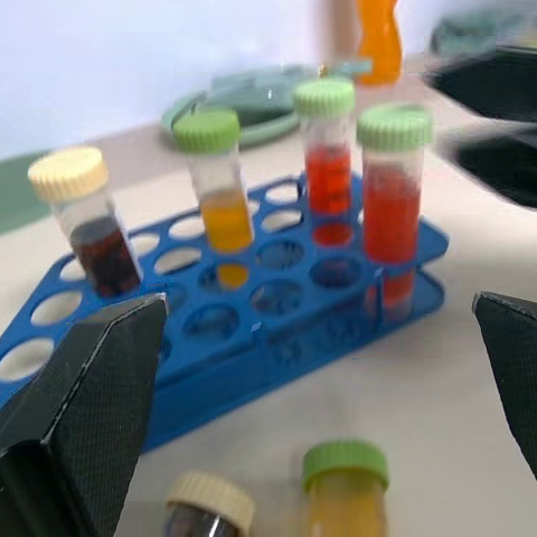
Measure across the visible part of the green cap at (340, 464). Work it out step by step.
True span ≈ 3.2 cm
Opposite edges: (304, 465), (387, 463)
Apparent span = √((387 - 304)² + (465 - 463)²) = 83 px
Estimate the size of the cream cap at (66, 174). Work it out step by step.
True span ≈ 3.3 cm
Opposite edges: (32, 186), (104, 162)
Apparent span = √((104 - 32)² + (186 - 162)²) = 76 px
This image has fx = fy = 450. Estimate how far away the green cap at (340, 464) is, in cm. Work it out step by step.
Depth = focal length · true span / apparent span = 450 · 3.2 / 83 = 17.3 cm
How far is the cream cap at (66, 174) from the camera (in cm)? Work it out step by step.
Depth = focal length · true span / apparent span = 450 · 3.3 / 76 = 19.5 cm
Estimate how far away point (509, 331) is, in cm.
8.7
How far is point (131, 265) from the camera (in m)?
0.24
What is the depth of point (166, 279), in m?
0.25
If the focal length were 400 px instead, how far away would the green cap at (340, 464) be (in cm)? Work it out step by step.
Depth = focal length · true span / apparent span = 400 · 3.2 / 83 = 15.4 cm
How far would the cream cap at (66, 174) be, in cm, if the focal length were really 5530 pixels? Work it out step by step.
Depth = focal length · true span / apparent span = 5530 · 3.3 / 76 = 240.1 cm
